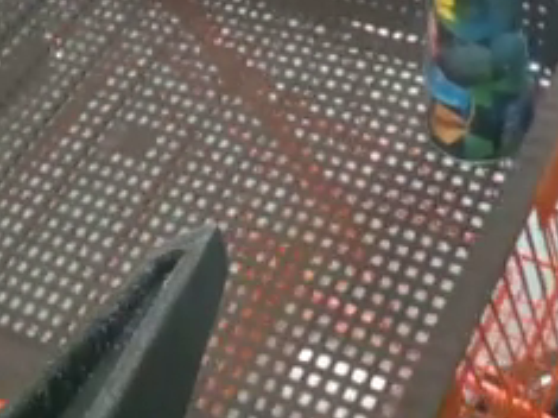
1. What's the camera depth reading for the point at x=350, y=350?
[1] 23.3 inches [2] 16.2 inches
2
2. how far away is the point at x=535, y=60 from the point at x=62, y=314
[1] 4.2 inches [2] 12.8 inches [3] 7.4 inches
2
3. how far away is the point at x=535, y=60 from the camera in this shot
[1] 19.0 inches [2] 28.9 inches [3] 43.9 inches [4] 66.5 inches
1
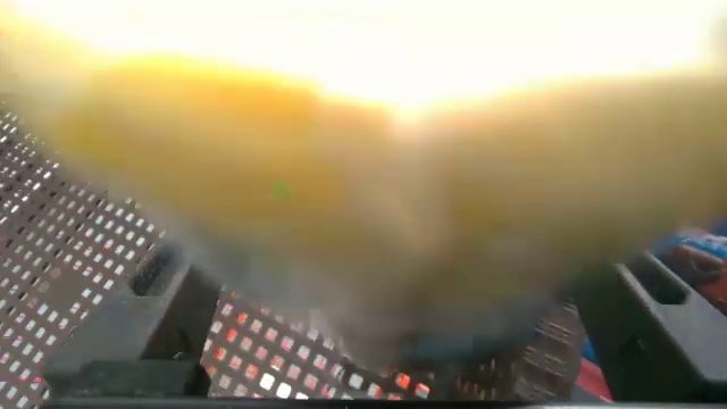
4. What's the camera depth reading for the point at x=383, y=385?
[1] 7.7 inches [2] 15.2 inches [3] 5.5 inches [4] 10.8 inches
1
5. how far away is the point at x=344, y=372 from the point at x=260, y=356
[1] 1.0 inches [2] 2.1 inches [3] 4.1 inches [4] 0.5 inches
2
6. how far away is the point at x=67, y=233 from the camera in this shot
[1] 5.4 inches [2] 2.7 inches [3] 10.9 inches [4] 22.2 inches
3
